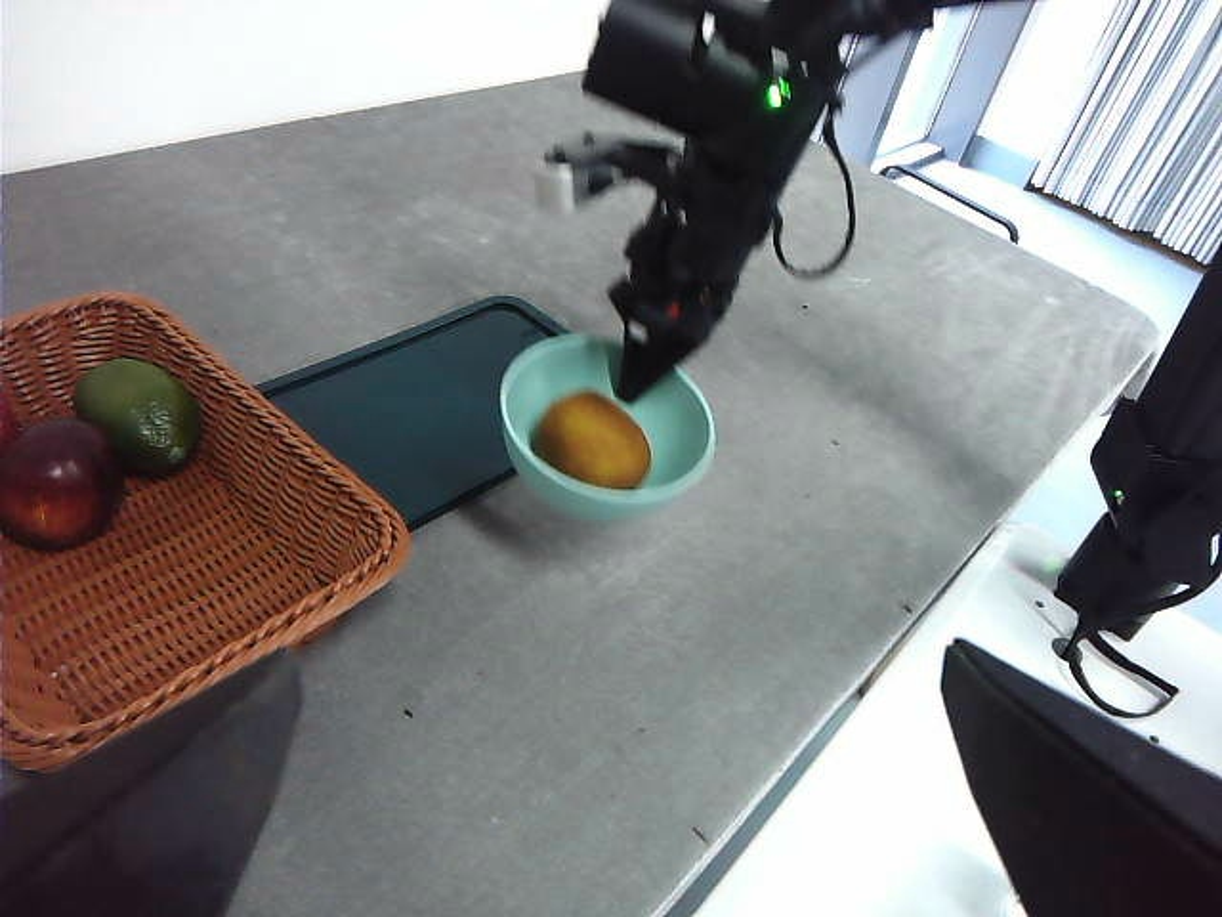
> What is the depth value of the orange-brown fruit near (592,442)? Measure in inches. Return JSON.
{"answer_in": 20.3}
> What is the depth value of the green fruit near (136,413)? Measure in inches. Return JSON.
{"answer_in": 18.9}
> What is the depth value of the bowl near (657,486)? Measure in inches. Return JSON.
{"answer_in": 20.4}
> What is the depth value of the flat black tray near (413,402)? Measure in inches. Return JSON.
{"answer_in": 24.3}
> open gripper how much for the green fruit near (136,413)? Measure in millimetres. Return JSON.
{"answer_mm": 50}
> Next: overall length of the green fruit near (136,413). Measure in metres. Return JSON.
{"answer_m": 0.074}
